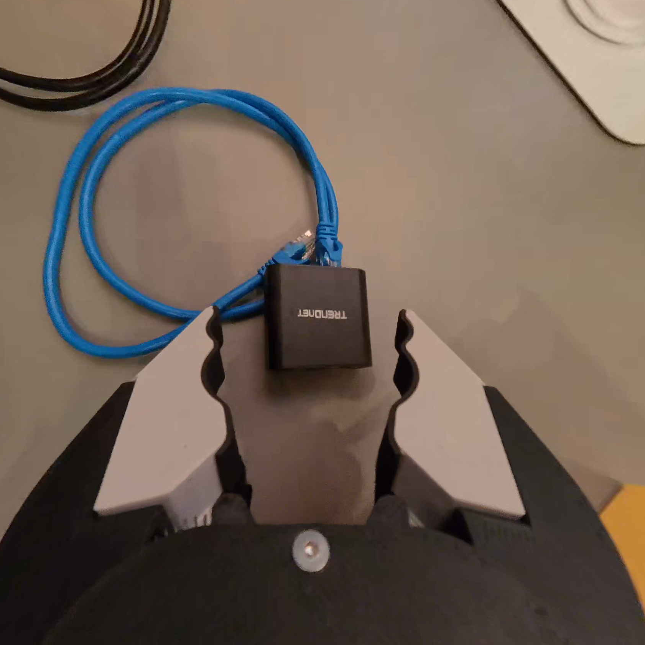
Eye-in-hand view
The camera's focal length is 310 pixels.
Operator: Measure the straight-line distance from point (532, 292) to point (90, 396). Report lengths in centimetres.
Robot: 25.9 cm
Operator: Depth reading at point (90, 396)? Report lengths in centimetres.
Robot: 14.8 cm
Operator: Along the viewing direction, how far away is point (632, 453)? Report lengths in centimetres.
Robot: 18.2 cm
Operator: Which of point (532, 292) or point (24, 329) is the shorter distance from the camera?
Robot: point (24, 329)
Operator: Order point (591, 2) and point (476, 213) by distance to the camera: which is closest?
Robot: point (476, 213)
